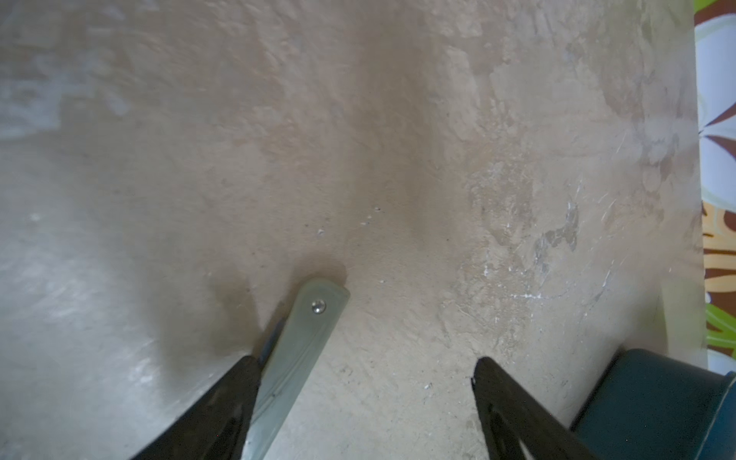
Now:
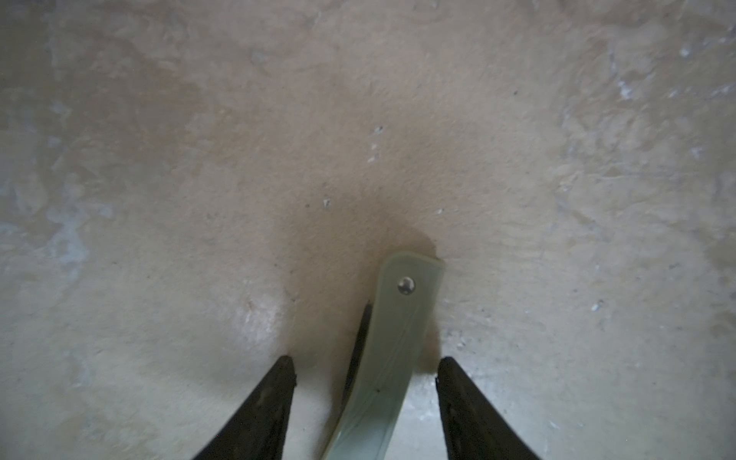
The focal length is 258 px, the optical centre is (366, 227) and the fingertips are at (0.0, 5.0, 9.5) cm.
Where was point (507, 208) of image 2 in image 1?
[415, 301]
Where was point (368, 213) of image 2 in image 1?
[341, 256]
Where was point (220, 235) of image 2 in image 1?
[222, 202]
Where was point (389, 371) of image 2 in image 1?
[287, 378]
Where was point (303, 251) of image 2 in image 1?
[282, 256]
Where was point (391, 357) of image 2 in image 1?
[293, 365]
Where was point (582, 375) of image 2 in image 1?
[402, 432]
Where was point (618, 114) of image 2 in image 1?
[479, 281]
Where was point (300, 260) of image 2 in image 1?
[275, 261]
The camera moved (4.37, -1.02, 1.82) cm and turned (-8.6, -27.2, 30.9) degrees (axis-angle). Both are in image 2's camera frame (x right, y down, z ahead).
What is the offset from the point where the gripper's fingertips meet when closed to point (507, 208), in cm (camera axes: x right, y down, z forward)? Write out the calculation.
Same point in image 1: (415, 301)
Lens distortion: small
Without the rotation = (415, 301) rotated by (8.6, 27.2, -30.9) degrees = (589, 194)
Parallax in x = 589 - 507 = 82 px
Pixels from centre = 589 - 366 = 223 px
Depth = (focal length * move right - pixels from centre * move ahead) / parallax = (258 * 4.37 - 223 * 1.82) / 82 = (1127.46 - 405.86) / 82 = 721.6 / 82 = 8.8 cm
Right of the camera = (x - centre x) * depth / focal length = (507 - 366) * 8.8 / 258 = 4.8 cm
Down from the camera = (y - centre y) * depth / focal length = (208 - 227) * 8.8 / 258 = -0.6 cm
From the fingertips = (right, down, depth) - fingertips = (4.8, -0.6, 8.8) - (0.0, 5.0, 9.5) = (4.8, -5.6, -0.7) cm
Between the fingers? no
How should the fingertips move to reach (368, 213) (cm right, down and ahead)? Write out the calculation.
Same point in image 1: (341, 256)
Lens distortion: small
Without the rotation = (341, 256) rotated by (8.6, 27.2, -30.9) degrees = (472, 194)
Parallax in x = 472 - 368 = 104 px
Pixels from centre = 472 - 366 = 106 px
Depth = (focal length * move right - pixels from centre * move ahead) / parallax = (258 * 4.37 - 106 * 1.82) / 104 = (1127.46 - 192.92) / 104 = 934.54 / 104 = 9.0 cm
Right of the camera = (x - centre x) * depth / focal length = (368 - 366) * 9.0 / 258 = 0.1 cm
Down from the camera = (y - centre y) * depth / focal length = (213 - 227) * 9.0 / 258 = -0.5 cm
From the fingertips = (right, down, depth) - fingertips = (0.1, -0.5, 9.0) - (0.0, 5.0, 9.5) = (0.1, -5.5, -0.5) cm
Between the fingers? no
